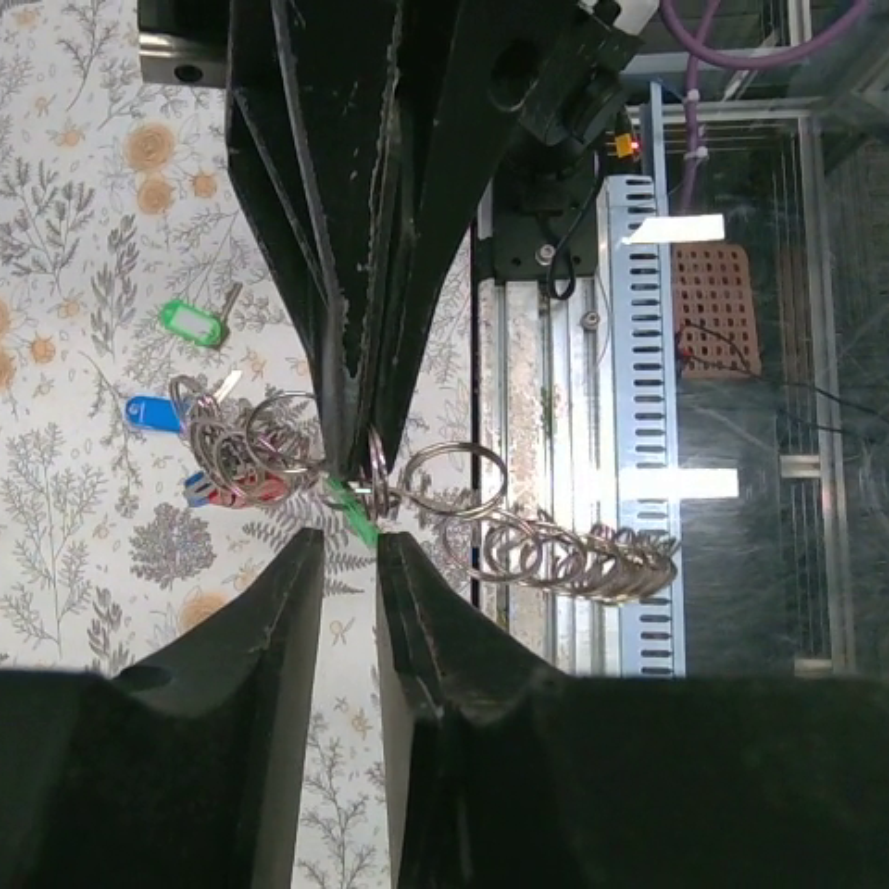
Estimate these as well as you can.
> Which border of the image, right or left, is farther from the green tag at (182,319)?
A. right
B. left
A.
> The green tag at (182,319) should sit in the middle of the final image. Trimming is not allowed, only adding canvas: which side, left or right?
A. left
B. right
A.
